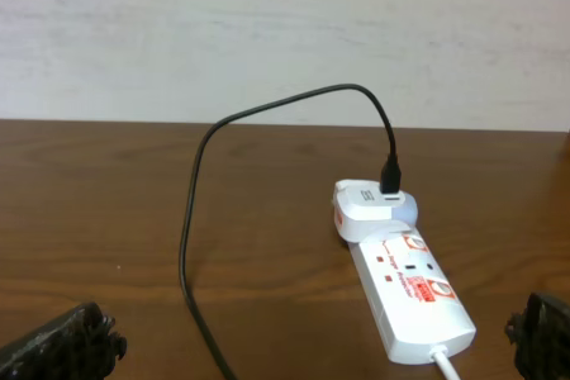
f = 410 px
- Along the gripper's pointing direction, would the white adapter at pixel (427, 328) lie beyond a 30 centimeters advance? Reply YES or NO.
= NO
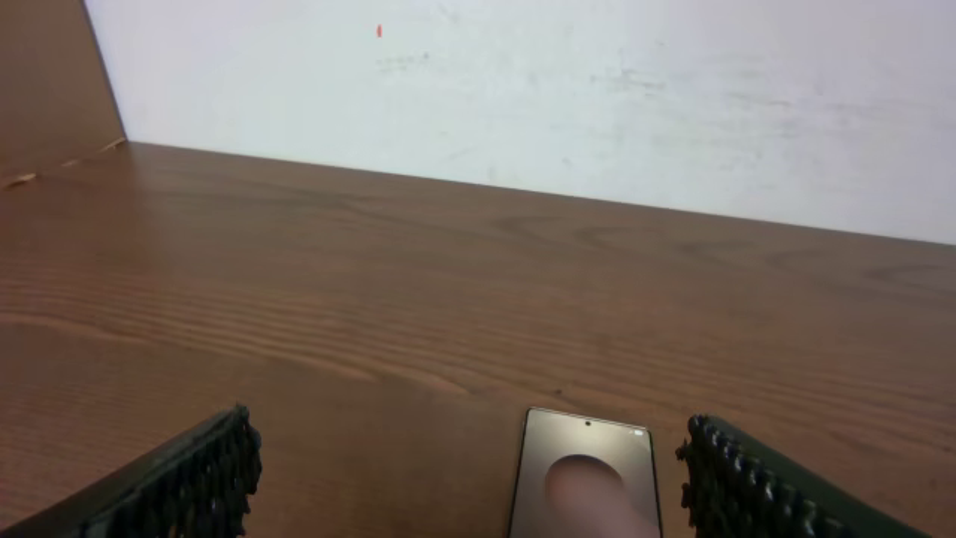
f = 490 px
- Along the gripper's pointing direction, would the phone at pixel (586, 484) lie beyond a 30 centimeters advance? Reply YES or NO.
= NO
